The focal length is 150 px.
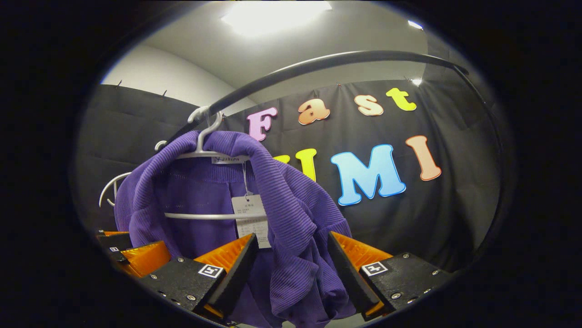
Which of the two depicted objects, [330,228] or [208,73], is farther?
[208,73]

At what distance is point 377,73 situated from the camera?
174.6 cm

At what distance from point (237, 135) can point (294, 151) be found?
27.30 inches

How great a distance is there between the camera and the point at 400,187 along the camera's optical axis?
1.820ft

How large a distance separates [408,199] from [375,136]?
0.42 m

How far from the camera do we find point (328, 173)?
73.8 centimetres

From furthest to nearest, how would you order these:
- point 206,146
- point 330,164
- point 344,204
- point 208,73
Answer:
point 208,73 > point 330,164 > point 344,204 > point 206,146

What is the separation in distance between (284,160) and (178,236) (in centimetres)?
76.0

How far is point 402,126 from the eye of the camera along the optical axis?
64.3 centimetres

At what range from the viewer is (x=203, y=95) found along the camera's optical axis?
5.485 ft

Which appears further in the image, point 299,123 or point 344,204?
point 299,123

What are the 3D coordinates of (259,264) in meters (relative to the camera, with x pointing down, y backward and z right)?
(0.164, -0.169, -0.048)

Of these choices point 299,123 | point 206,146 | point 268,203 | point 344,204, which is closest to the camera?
point 268,203

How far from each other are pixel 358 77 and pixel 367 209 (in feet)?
8.71

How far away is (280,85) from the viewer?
222.8 centimetres

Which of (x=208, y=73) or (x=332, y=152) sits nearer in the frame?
(x=332, y=152)

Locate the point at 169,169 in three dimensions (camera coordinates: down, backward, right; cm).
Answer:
(0.3, -15.2, -17.2)

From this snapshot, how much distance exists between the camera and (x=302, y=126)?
3.034 ft

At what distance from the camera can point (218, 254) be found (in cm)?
8.8

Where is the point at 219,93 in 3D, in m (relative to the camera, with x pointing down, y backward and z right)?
(-1.396, -1.921, -1.202)

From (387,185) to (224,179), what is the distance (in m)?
0.68

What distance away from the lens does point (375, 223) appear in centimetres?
55.2

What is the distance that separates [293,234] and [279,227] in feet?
0.06
